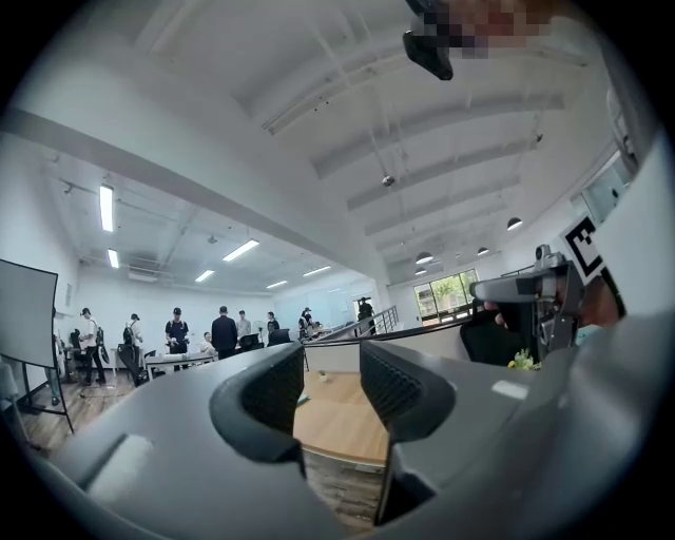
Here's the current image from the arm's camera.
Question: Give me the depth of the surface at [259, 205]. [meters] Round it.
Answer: 1.31 m

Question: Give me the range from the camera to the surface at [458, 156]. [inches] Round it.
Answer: 110 in

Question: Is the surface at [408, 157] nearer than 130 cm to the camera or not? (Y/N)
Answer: N

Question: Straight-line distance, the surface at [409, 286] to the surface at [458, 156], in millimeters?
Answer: 5423 mm

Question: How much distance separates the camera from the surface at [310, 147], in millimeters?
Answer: 2259 mm

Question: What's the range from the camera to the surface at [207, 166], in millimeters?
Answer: 865 mm

